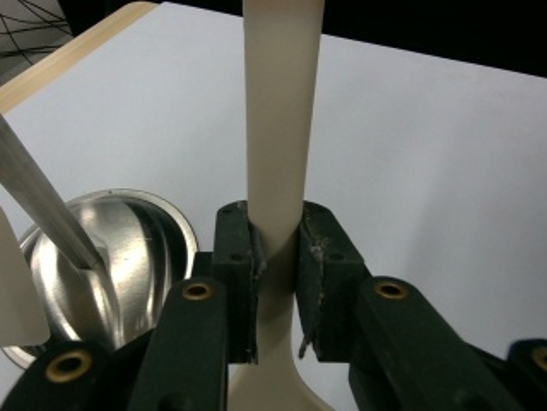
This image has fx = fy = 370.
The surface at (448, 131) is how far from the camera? That's 345 mm.
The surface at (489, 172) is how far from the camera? That's 315 mm.
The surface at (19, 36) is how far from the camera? That's 1741 mm.
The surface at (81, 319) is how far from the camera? That's 229 mm.
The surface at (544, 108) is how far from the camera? That's 358 mm.
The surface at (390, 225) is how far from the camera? That's 284 mm.
